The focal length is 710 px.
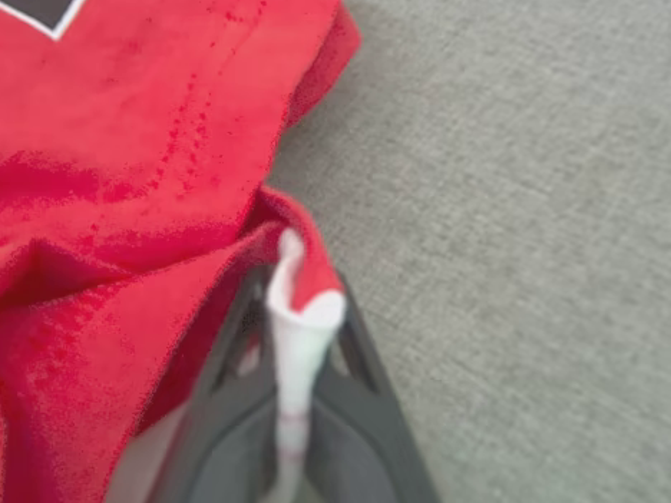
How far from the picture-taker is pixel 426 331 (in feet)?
0.392

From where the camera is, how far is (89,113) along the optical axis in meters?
0.109

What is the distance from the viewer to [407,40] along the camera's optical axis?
0.559 ft

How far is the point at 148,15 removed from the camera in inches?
4.63

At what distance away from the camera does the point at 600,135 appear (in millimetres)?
145

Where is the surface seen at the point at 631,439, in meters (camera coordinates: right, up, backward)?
(0.044, -0.028, -0.106)

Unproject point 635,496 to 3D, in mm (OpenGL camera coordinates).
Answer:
(42, -35, -101)

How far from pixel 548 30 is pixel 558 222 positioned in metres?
0.062

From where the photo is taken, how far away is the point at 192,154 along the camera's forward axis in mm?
111

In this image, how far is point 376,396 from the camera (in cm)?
8.2

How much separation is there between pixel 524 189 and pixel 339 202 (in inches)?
1.41

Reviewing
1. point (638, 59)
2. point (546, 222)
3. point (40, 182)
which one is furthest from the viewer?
point (638, 59)

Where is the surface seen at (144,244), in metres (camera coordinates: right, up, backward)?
(-0.029, 0.001, -0.104)

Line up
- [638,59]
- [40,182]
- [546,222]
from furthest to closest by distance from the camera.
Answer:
[638,59] → [546,222] → [40,182]

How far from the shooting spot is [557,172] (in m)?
0.139

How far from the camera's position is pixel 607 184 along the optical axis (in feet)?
0.447

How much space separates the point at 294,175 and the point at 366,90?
0.030 m

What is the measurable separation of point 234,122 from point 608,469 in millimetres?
78

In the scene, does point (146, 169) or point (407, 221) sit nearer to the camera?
point (146, 169)

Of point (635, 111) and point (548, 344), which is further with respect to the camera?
point (635, 111)

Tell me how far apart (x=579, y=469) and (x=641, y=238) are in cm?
4.6

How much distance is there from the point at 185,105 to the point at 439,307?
0.180 ft

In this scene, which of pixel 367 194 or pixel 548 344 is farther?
pixel 367 194
